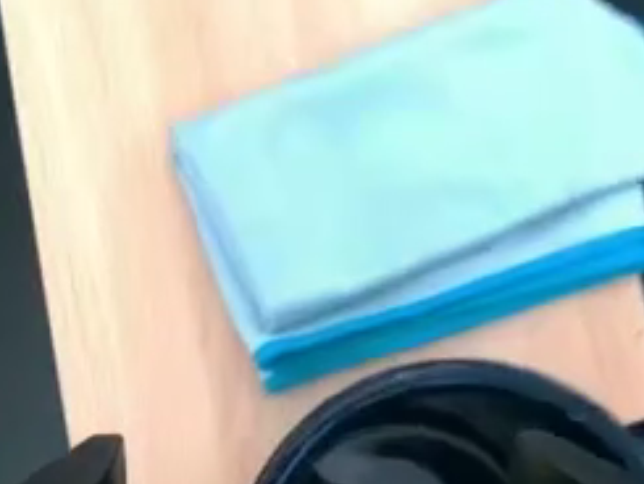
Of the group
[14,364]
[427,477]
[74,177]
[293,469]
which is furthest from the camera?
[14,364]

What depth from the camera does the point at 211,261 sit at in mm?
276

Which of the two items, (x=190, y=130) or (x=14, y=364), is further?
(x=14, y=364)

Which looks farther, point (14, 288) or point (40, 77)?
point (14, 288)

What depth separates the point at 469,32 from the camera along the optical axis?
301mm

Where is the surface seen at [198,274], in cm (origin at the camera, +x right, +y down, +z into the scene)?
(-4.2, 1.1, 28.3)

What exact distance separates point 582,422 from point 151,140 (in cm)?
17.3

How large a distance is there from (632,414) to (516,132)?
0.10 metres

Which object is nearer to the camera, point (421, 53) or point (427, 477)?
point (427, 477)

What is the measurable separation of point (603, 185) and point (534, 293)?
0.134 ft

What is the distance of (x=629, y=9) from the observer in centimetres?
49.4

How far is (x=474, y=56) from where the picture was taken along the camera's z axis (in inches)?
11.74

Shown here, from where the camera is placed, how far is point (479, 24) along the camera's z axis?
0.30 metres

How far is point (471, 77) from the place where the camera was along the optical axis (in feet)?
0.97

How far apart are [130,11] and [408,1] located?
0.10m

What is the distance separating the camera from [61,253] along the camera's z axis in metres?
0.28

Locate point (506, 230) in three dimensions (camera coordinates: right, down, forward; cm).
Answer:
(5.8, -0.3, 28.1)

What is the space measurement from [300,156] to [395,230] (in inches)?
1.53

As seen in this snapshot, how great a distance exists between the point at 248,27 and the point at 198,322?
10.6cm

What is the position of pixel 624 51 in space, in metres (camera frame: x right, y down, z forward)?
(0.105, -0.066, 0.316)

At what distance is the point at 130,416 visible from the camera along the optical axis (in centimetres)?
26.9

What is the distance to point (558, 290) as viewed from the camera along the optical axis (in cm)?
28.3

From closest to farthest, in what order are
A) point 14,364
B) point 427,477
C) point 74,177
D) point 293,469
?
point 293,469
point 427,477
point 74,177
point 14,364
